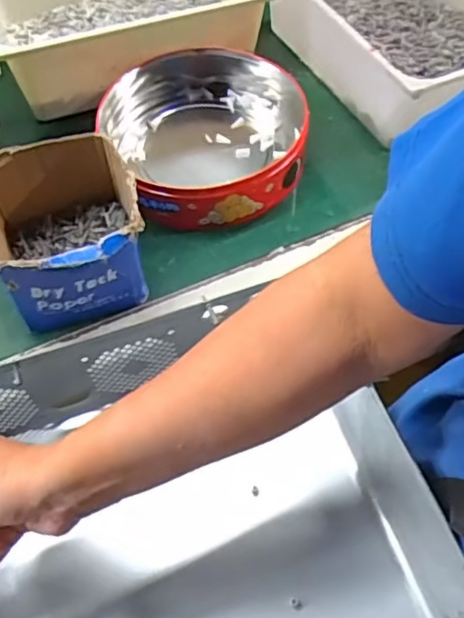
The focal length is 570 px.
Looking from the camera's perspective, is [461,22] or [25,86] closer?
[25,86]

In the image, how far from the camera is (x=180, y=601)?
430 millimetres

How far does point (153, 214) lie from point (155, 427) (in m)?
0.367

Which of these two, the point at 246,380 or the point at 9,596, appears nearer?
the point at 246,380

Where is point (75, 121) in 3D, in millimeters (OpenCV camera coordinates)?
(-208, -250, 752)

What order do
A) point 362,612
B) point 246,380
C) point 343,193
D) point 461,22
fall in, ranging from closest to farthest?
point 246,380
point 362,612
point 343,193
point 461,22

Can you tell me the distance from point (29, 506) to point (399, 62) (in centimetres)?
71.6

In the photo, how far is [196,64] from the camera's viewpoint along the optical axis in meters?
0.762

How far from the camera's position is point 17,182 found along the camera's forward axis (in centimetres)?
57.4

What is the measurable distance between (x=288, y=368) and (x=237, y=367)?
0.028 meters

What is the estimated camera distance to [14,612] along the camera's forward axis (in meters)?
0.422

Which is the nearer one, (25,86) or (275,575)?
(275,575)

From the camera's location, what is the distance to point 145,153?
70.6 cm

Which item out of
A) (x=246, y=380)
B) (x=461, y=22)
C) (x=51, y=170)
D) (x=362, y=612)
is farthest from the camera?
(x=461, y=22)

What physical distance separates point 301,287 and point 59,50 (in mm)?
495

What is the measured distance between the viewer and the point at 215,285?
0.592m

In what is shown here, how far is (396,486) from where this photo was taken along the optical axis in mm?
423

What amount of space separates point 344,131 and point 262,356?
50.0cm

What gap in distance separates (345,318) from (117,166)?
1.063 ft

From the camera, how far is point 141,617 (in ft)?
1.390

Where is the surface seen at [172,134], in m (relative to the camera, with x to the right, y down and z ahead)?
(-0.077, -0.223, 0.725)

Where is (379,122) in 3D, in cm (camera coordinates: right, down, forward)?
(17.5, -22.3, 68.5)

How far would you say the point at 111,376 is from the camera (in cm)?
48.4
